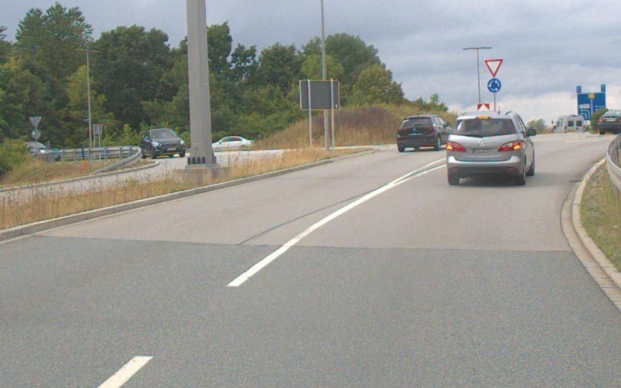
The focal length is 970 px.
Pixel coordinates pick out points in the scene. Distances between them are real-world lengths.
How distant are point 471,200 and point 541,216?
122 inches

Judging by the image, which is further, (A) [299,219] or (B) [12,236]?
(A) [299,219]

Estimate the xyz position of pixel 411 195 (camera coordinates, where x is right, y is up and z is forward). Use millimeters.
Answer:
(2086, -25, 20071)

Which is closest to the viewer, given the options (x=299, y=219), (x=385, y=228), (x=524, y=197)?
(x=385, y=228)

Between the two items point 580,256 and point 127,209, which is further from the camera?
point 127,209

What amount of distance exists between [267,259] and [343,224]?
11.7ft

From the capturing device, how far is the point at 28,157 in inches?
2350

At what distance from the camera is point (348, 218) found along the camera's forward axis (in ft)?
52.0

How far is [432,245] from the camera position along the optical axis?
12671 millimetres

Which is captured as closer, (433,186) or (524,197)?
(524,197)

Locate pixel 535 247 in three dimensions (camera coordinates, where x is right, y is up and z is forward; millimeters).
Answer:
(2843, -647, 12345)

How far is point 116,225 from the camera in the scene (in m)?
14.8

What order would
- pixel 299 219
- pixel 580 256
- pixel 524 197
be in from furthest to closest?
1. pixel 524 197
2. pixel 299 219
3. pixel 580 256

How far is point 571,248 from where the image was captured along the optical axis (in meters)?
12.2

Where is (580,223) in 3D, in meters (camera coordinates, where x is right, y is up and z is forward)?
(4.03, -0.42, 14.58)

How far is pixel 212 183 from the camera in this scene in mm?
22376

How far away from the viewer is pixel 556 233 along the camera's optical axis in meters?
13.7

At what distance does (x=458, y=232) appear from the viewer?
14.0 meters

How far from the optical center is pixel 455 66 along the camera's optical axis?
40619 mm

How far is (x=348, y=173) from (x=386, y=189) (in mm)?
5596

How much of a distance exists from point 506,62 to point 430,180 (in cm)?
1754

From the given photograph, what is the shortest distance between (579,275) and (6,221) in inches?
314

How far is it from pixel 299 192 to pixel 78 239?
840 cm
